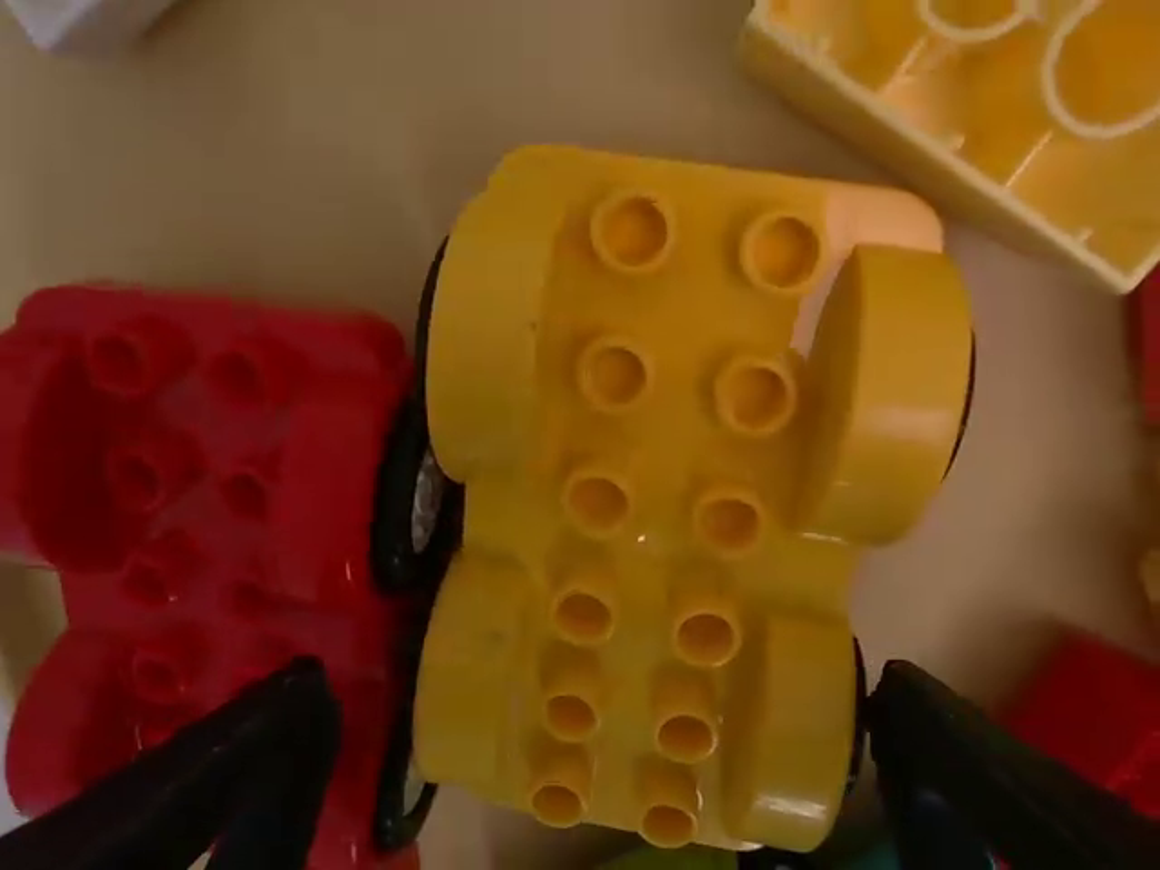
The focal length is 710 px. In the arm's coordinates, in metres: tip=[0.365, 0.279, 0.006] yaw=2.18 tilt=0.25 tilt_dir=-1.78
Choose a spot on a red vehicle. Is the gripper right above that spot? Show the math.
Red vehicle: at (220, 472)
Going straight down, the gripper lands at: (599, 698)
Error right in the picture ≈ -0.048 m
Error up in the picture ≈ 0.031 m
Picture right, in the arm's axes = (cos(yaw), sin(yaw)) = (cos(2.18), sin(2.18)) = (-0.572, 0.820)
Picture up, in the arm's axes = (-sin(yaw), cos(yaw)) = (-0.820, -0.572)
Move = error right × picture right + error up × picture up = -0.048 × (-0.572, 0.820) + 0.031 × (-0.820, -0.572) = (0.002, -0.057) m
Goal = tip + move = (0.365, 0.279) + (0.002, -0.057) = (0.367, 0.222) m
Length of the move = √(0.002² + (-0.057)²) = 0.057 m
Lined up (within 0.02 m)? 0.057 ≥ 0.02, so no
